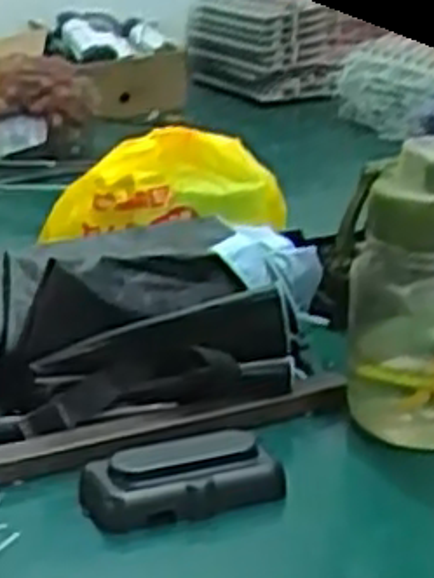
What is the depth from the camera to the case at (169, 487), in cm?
58.5
